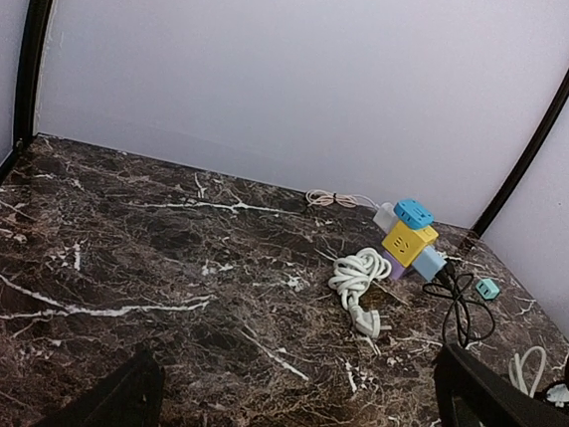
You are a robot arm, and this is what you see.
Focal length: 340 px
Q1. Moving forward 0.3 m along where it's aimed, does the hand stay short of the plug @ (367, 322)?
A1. Nope.

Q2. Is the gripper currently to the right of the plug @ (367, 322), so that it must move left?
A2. Nope.

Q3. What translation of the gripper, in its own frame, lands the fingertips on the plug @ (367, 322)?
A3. Right 0.086 m / down 0.212 m / forward 0.221 m.

